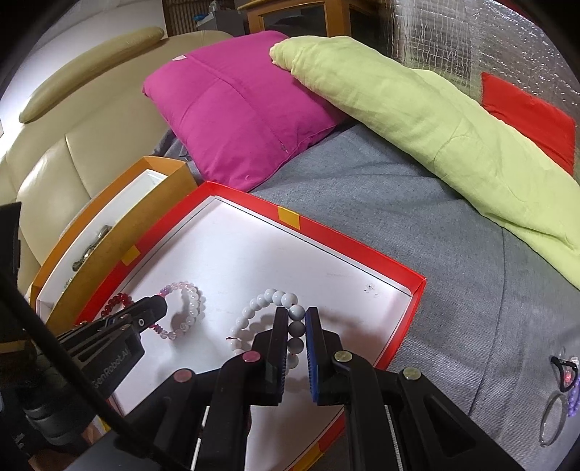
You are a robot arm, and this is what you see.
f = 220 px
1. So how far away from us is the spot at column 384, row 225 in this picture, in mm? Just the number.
221
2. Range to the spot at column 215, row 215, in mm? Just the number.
254
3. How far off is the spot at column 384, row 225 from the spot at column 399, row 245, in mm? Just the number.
29
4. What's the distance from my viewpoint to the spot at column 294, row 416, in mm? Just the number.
120
